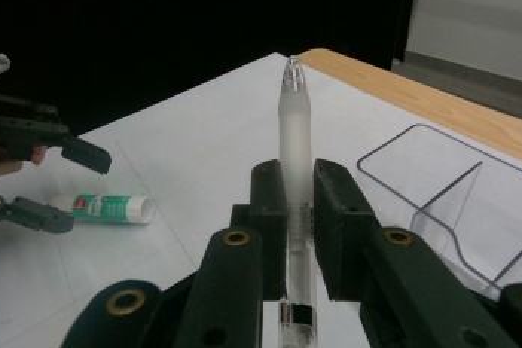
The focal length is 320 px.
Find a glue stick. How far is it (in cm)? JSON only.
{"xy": [91, 207], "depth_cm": 29.9}
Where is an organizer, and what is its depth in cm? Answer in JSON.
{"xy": [497, 219], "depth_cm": 19.4}
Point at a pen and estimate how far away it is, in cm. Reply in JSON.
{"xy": [298, 326], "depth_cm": 8.2}
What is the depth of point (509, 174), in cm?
17.4
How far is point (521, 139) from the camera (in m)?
0.357
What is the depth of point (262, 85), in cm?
47.2
